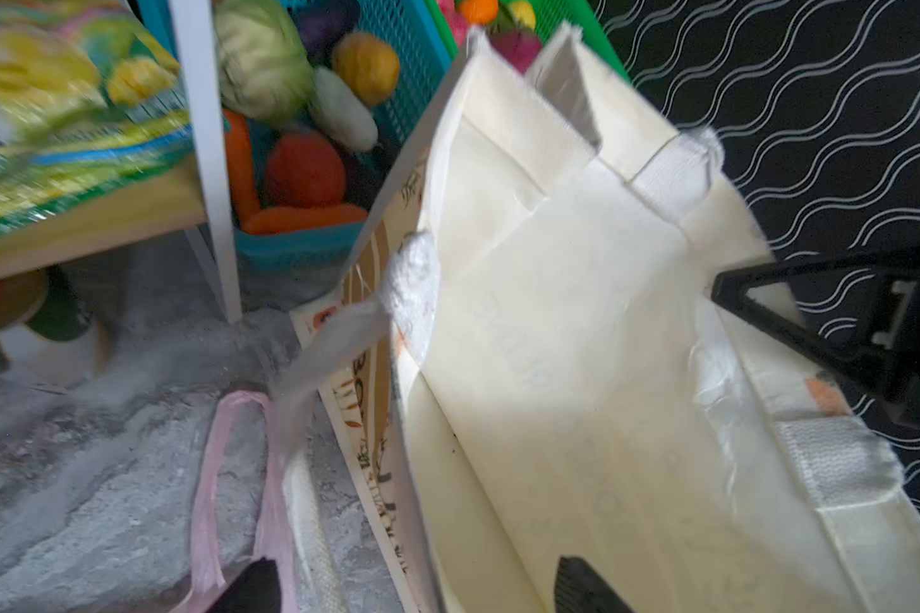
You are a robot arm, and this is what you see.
[request] Which side of the white handle @ [411, 282] needs a block so the green-yellow pouch @ [22, 105] can't slide sideways into it, right or left, from the camera's view?
(A) left
(B) right
[reply] A
[request] Gust hitting the green-yellow pouch @ [22, 105] on its outward-facing side: would it move left or right in the photo?
(A) left
(B) right
[reply] B
